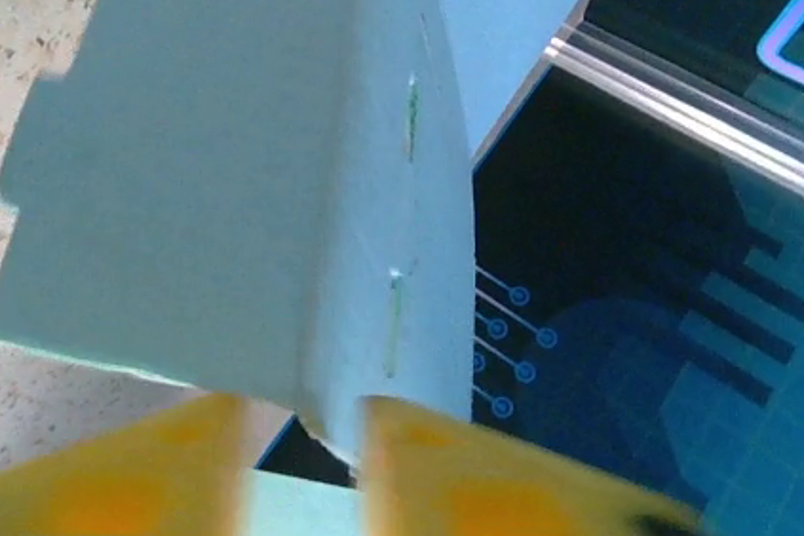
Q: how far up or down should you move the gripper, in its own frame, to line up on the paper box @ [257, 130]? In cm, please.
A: Up: 2.7 cm.
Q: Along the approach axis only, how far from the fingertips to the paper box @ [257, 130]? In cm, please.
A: Roughly 3.4 cm.
